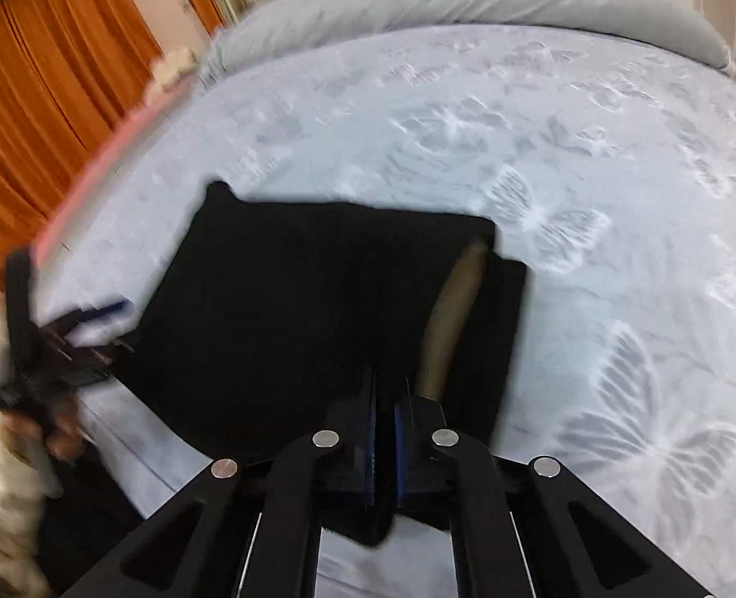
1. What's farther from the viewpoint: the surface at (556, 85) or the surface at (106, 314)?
The surface at (556, 85)
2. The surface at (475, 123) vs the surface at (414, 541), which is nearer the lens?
The surface at (414, 541)
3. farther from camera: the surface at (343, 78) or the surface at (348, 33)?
The surface at (348, 33)
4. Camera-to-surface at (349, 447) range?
7.7 cm
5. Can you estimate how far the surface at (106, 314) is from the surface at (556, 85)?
62.0 cm
